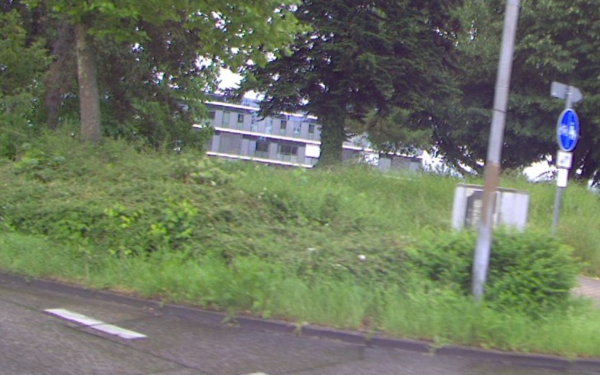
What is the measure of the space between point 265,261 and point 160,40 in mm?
28367

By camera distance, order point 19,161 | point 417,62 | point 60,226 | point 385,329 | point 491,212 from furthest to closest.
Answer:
1. point 417,62
2. point 19,161
3. point 60,226
4. point 491,212
5. point 385,329

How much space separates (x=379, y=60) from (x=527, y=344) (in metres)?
16.2

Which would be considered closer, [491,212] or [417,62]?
[491,212]

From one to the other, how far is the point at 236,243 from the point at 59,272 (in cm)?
216

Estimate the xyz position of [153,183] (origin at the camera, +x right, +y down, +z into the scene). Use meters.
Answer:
(-2.08, -0.05, 10.79)

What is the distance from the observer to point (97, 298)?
8.72 meters

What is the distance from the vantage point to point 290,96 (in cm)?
2490

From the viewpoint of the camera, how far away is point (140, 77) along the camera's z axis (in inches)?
1258

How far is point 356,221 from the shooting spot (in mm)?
10574

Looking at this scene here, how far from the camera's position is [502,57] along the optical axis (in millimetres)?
8478

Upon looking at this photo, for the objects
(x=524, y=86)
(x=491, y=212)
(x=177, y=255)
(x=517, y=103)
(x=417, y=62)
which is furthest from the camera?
(x=524, y=86)

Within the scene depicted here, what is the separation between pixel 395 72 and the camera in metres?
23.5

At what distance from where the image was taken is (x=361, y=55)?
76.4 feet

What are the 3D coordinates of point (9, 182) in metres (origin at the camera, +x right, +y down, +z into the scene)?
(-4.31, -0.06, 11.51)

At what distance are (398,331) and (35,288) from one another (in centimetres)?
450

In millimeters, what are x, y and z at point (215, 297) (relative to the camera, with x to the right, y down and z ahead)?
(-949, 1228, 8370)

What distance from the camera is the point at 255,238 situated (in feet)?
31.6

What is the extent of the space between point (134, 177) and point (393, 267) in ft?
14.9

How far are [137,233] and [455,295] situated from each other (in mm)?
4262

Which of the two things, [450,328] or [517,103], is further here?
[517,103]

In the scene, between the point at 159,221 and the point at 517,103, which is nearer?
the point at 159,221

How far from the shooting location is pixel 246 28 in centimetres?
1529
